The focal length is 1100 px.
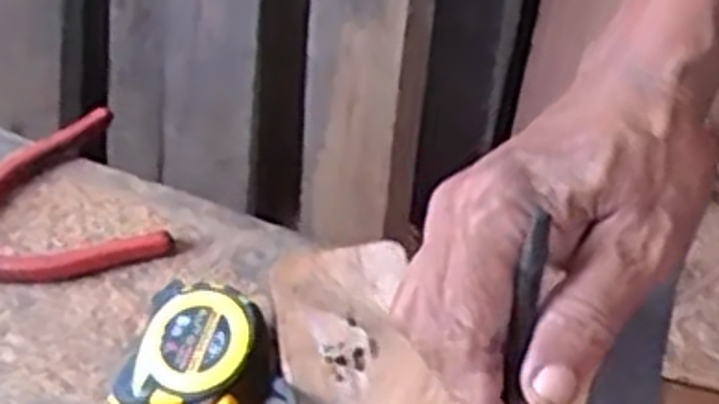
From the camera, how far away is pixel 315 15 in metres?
1.13

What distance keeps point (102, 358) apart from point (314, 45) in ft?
2.07

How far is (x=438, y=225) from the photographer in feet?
1.27

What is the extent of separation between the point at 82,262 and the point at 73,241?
0.069 feet

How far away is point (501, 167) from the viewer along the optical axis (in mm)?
368

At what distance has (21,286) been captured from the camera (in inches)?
23.60

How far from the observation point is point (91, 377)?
0.57 meters

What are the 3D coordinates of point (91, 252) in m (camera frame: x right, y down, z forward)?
(-0.148, 0.028, 0.609)

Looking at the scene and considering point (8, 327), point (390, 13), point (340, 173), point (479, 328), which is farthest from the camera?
point (340, 173)

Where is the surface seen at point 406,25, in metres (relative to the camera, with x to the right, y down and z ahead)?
(0.048, -0.178, 1.108)

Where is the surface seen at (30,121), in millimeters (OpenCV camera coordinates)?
(-385, -94, 1280)

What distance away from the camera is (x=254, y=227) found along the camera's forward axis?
62.4 centimetres

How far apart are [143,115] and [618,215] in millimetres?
941

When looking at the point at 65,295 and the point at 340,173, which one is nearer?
the point at 65,295

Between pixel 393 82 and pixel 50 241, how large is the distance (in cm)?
58.8

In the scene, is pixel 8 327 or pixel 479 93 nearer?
pixel 8 327

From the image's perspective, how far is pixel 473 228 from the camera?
362 millimetres

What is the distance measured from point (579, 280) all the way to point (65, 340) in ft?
1.05

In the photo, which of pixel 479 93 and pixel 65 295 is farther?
pixel 479 93

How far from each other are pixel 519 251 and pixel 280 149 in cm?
92.7

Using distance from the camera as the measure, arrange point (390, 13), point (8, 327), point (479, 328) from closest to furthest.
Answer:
point (479, 328), point (8, 327), point (390, 13)

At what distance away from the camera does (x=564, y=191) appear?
0.36 metres

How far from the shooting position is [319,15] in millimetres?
1129
